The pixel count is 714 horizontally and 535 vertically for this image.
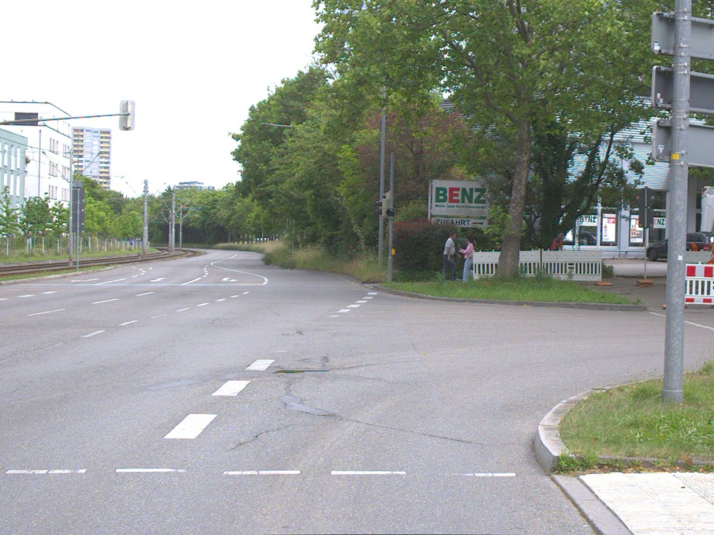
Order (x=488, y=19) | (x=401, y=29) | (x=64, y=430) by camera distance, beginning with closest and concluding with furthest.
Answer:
(x=64, y=430) < (x=401, y=29) < (x=488, y=19)

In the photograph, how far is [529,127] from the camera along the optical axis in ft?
165

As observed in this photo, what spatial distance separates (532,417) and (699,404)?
56.3 inches

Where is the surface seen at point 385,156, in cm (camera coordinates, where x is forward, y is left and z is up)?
(5842, -110, 422)

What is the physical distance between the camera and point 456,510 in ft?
28.9

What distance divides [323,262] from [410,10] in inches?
1451

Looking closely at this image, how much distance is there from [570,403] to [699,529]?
20.8 ft

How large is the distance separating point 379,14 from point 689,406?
28308 mm

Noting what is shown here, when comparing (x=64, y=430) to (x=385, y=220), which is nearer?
(x=64, y=430)

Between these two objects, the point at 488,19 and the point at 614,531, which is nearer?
the point at 614,531

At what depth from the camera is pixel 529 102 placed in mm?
49990

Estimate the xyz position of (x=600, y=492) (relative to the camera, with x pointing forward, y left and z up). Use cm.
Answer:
(930, -148, -136)

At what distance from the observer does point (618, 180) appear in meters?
52.5

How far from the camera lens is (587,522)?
335 inches

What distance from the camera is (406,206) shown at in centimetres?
5038

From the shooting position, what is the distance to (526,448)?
1147cm

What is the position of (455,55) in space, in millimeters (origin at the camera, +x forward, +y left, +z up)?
(46292, -2980, 6394)

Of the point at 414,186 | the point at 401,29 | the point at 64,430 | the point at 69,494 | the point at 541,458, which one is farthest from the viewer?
the point at 414,186

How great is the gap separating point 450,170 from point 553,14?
962 cm

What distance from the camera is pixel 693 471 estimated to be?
9.88 meters

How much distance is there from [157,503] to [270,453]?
2.07 m

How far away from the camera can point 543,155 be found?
150 feet

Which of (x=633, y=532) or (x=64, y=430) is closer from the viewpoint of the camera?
(x=633, y=532)
